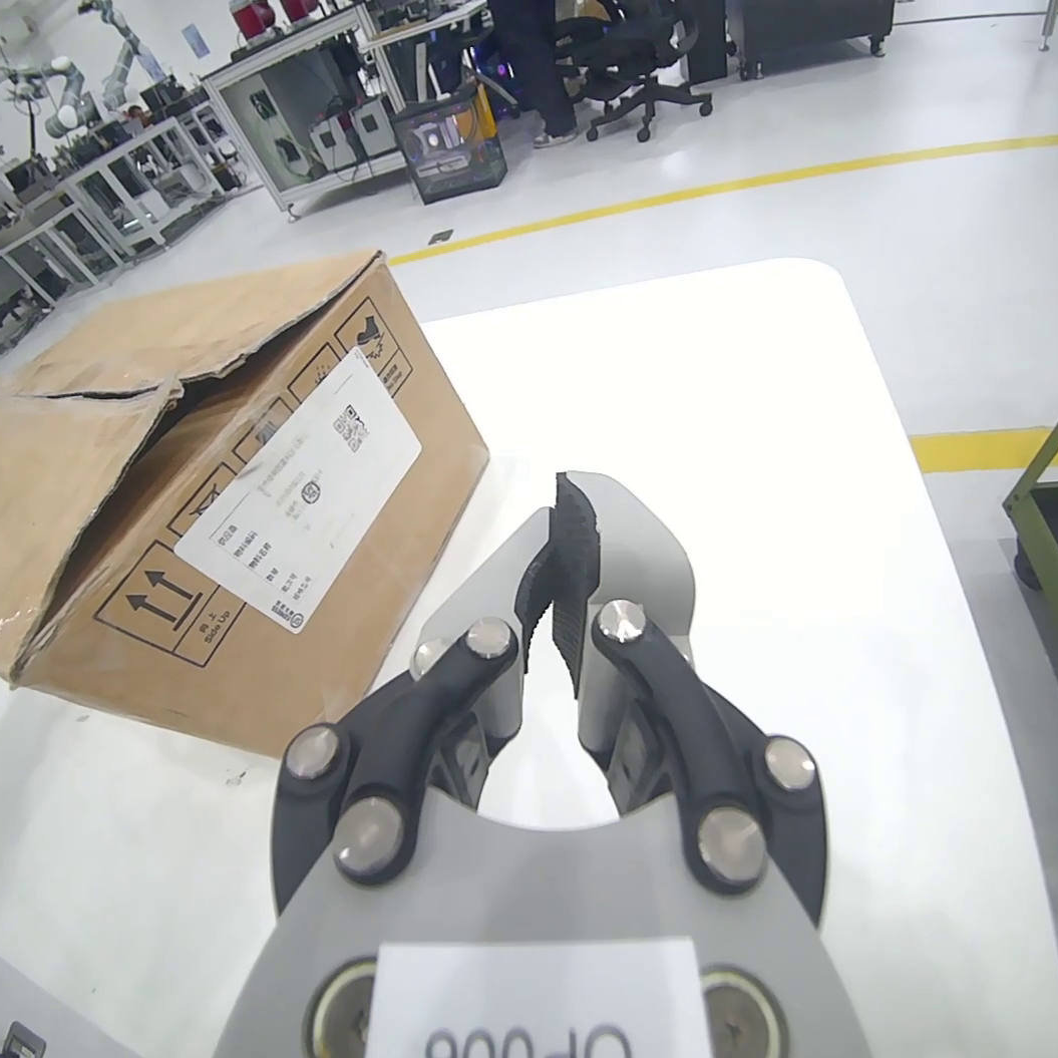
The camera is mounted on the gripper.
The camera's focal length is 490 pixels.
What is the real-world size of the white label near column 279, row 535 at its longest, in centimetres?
Roughly 12.5 centimetres.
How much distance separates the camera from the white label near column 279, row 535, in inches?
Depth: 8.5 inches.
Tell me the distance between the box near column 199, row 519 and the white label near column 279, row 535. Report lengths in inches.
1.4 inches or so.
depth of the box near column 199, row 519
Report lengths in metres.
I'd say 0.183 metres.
